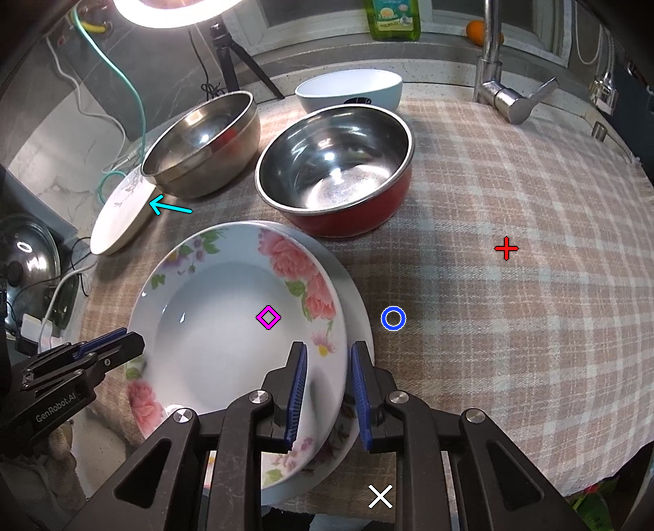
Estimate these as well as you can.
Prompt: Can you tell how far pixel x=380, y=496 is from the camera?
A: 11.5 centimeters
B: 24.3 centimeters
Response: A: 11.5 centimeters

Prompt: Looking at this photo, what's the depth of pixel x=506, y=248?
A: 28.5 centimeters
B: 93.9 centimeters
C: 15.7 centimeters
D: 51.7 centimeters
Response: C: 15.7 centimeters

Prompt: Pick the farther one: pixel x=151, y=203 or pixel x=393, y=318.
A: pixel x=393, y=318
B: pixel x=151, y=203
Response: B: pixel x=151, y=203

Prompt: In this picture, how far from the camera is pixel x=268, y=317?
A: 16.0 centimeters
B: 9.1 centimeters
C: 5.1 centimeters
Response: A: 16.0 centimeters

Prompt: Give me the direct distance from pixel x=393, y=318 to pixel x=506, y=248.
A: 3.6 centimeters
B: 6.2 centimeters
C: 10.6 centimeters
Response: C: 10.6 centimeters

